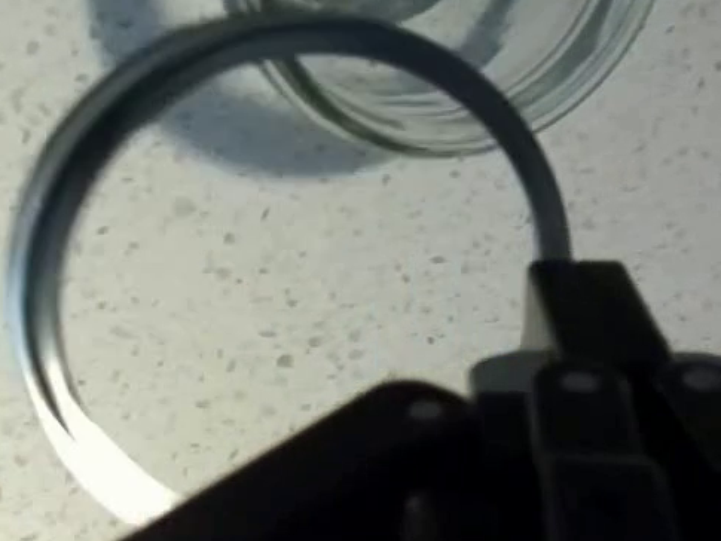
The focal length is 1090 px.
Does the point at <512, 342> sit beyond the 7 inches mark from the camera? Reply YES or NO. YES.
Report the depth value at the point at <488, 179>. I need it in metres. 0.284 metres.
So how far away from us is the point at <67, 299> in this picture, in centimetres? 25.1 centimetres.
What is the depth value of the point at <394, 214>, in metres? 0.277 metres.
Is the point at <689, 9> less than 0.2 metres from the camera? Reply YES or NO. NO.
